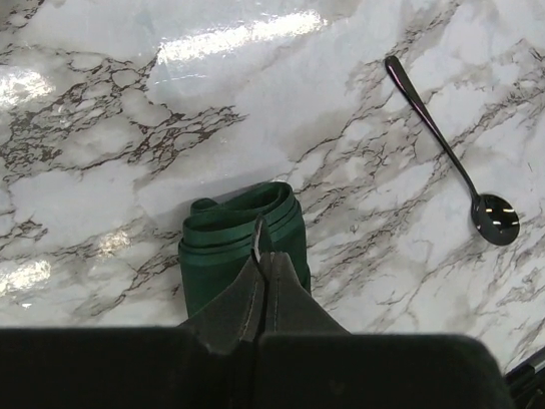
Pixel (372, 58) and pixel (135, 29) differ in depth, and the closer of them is pixel (135, 29).
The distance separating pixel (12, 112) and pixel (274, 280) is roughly 6.2 inches.
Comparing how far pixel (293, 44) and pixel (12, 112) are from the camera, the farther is pixel (293, 44).
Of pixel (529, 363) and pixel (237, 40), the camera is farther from pixel (529, 363).
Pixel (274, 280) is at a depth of 4.4 inches.
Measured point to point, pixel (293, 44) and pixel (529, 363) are 19.0 inches apart.
